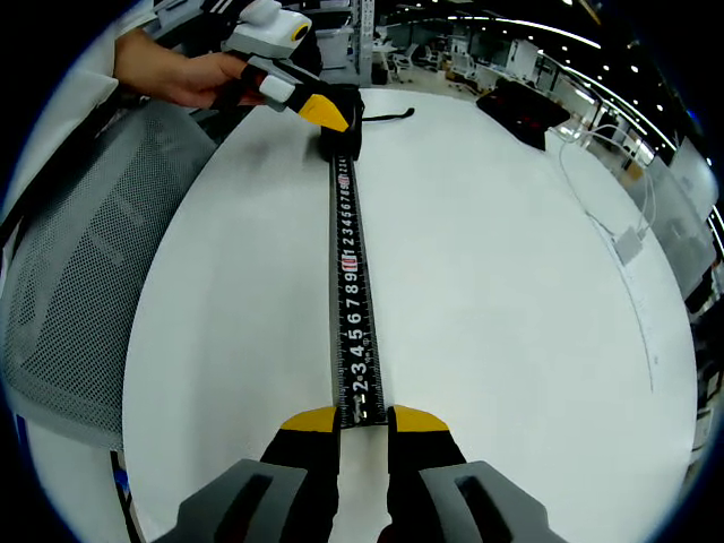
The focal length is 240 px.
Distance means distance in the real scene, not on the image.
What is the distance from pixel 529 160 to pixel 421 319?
0.373 m

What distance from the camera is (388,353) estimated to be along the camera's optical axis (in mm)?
148

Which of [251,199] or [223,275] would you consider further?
[251,199]

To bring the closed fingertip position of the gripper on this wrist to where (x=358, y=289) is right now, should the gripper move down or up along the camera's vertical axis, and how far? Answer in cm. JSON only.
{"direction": "up", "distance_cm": 6.1}

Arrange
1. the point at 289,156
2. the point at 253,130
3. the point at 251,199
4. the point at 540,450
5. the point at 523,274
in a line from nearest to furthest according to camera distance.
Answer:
the point at 540,450 → the point at 523,274 → the point at 251,199 → the point at 289,156 → the point at 253,130

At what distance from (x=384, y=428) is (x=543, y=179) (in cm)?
39.9

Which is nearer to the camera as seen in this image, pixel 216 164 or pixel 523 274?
pixel 523 274

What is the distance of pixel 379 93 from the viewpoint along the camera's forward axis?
0.408 meters

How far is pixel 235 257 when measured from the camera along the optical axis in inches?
6.96

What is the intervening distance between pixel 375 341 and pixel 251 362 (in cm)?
8.2

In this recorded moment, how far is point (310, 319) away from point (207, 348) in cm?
8.0

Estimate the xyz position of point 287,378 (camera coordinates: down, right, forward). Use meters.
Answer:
(0.057, -0.048, 0.136)

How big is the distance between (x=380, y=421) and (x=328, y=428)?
0.110ft

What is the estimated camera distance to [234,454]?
10.8 centimetres

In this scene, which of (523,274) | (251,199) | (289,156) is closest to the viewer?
(523,274)

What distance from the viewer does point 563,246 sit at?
0.673 feet

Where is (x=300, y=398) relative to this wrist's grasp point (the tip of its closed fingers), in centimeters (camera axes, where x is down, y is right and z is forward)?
(0.6, -4.4, 0.5)

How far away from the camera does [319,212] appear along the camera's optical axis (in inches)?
8.03

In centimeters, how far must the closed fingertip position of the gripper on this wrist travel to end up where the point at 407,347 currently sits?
4.0

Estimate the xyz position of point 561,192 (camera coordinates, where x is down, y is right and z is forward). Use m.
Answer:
(-0.150, 0.310, 0.262)

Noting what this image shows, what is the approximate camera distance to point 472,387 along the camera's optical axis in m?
0.138

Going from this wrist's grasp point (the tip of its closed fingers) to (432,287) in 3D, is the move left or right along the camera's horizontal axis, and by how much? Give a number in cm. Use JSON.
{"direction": "right", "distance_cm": 4.5}

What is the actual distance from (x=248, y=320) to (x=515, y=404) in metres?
0.198

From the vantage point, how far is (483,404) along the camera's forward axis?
5.19 inches

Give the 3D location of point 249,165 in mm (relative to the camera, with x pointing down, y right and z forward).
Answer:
(-157, -150, 254)

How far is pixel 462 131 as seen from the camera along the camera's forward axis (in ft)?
1.040
